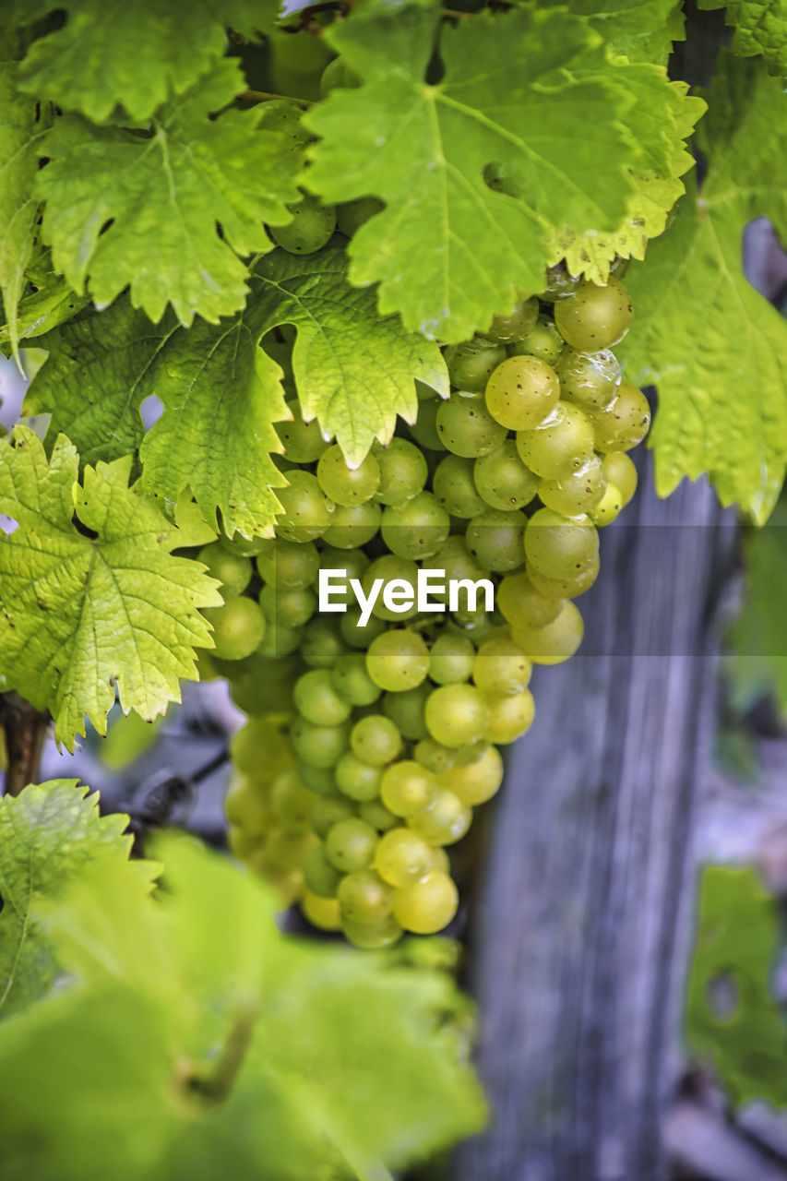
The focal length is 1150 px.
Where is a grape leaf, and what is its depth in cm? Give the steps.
Position in the image: (171, 198)
Opposite edges: (52, 256), (300, 135)
Size in pixels = sqrt((300 - 52)**2 + (256 - 135)**2) = 276 px
Real size ~ 5.2 cm
Depth = focal length * real size / size in pixels = 1150 * 5.2 / 276 = 21.7 cm
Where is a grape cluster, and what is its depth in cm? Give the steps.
Position in the image: (407, 671)
Opposite edges: (289, 895), (572, 281)
Size in pixels = sqrt((572 - 289)**2 + (895 - 281)**2) = 676 px
Real size ~ 15.6 cm
Depth = focal length * real size / size in pixels = 1150 * 15.6 / 676 = 26.5 cm
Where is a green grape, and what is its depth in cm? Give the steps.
Position in the image: (594, 316)
Opposite edges: (560, 334), (630, 296)
Size in pixels = sqrt((630 - 560)**2 + (334 - 296)**2) = 80 px
Real size ~ 1.6 cm
Depth = focal length * real size / size in pixels = 1150 * 1.6 / 80 = 23.0 cm
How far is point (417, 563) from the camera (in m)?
0.26
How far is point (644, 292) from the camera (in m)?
0.28
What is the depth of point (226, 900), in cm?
15.5
